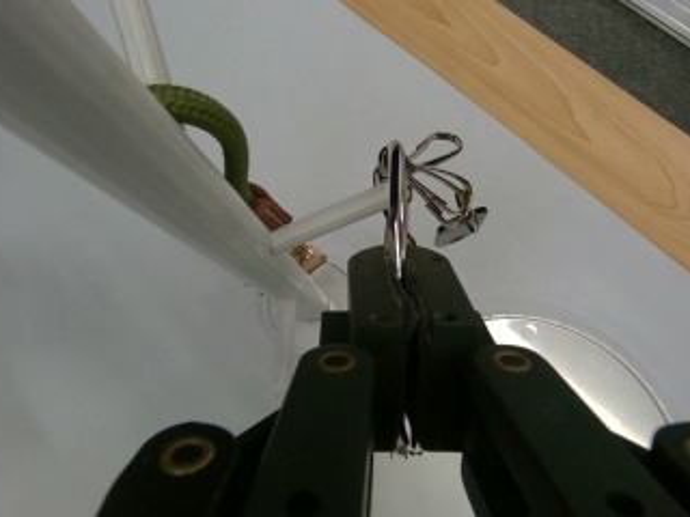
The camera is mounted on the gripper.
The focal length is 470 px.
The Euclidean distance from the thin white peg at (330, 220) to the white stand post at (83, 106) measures 7.5 centimeters.
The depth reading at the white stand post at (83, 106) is 7.2 centimeters.
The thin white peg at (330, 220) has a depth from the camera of 13.6 centimeters.
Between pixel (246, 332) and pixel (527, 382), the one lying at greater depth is pixel (246, 332).
